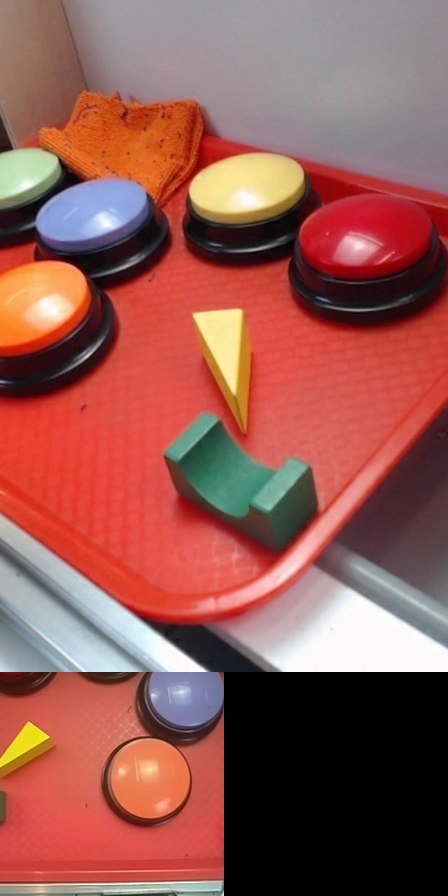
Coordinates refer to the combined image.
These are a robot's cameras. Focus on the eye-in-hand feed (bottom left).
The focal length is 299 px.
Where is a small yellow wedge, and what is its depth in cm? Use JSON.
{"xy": [21, 750], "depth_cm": 27.0}
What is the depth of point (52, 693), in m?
0.300
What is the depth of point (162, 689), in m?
0.268
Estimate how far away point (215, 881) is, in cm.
28.5
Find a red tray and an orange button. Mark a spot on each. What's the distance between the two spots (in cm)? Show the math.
Red tray: pixel (61, 848), depth ~ 29.0 cm
Orange button: pixel (147, 778), depth ~ 26.4 cm
Offset in the image plane ~ 10.4 cm
Depth offset = 29.0 - 26.4 = 2.6 cm
Distance = sqrt(offset in the image plane**2 + depth offset**2) = sqrt(10.4**2 + 2.6**2) = 10.7 cm
